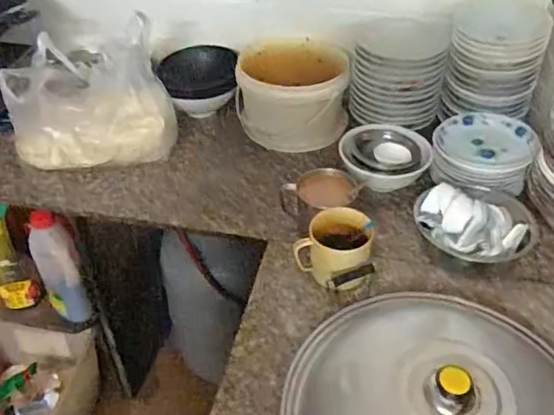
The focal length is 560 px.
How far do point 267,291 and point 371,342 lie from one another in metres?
0.201

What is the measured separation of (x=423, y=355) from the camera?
2.328ft

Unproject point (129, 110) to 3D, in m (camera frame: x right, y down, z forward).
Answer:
(-0.288, -0.189, 1.103)

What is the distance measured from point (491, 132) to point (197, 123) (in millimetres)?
634

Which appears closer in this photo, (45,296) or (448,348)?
(448,348)

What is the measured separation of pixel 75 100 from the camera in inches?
42.22

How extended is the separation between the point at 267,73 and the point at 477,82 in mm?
552

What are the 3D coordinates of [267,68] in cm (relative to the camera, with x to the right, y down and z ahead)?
(-2.5, -34.8, 139.8)

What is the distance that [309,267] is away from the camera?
0.905 meters

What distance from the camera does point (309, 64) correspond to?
1.375 metres

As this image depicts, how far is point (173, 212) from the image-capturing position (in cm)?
105.8

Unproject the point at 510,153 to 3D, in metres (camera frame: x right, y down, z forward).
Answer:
(0.425, -0.098, 1.015)

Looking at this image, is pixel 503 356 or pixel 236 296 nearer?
pixel 503 356

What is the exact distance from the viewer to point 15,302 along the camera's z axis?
54.49 inches

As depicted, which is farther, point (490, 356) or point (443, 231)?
point (443, 231)

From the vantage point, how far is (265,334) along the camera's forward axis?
0.841m

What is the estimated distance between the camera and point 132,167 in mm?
1143

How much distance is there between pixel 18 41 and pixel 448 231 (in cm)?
104.4

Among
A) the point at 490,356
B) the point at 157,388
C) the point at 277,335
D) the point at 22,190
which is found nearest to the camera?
the point at 490,356

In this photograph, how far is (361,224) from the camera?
2.867 feet

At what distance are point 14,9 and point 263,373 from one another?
958 millimetres

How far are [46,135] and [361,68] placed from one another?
2.038ft

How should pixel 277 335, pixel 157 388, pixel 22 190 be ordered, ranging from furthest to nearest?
pixel 157 388 > pixel 22 190 > pixel 277 335
